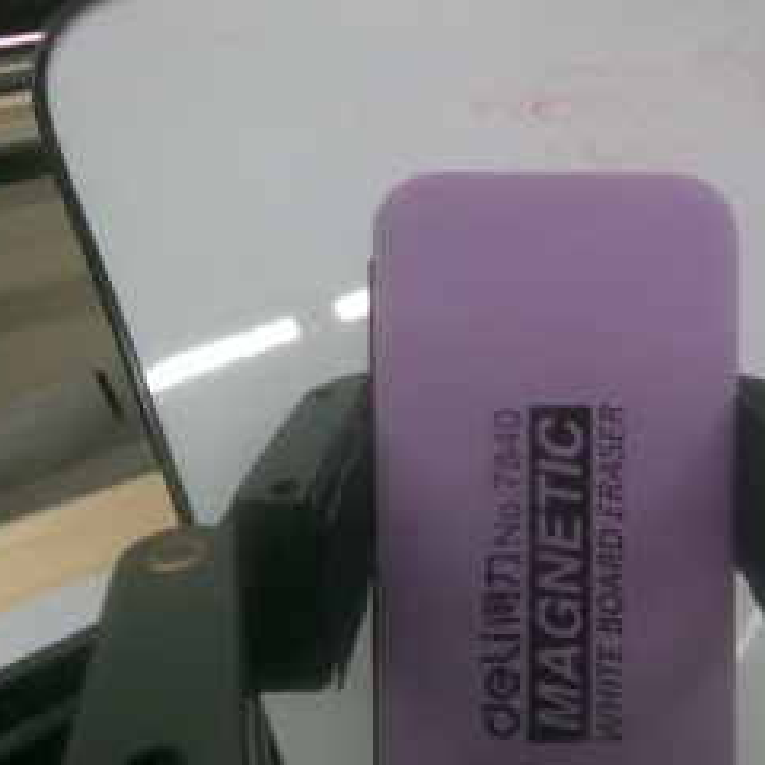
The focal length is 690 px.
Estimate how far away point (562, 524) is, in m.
0.09
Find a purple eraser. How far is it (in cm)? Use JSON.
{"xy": [559, 278], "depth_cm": 9.0}
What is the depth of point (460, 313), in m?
0.09
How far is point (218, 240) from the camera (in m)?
0.18
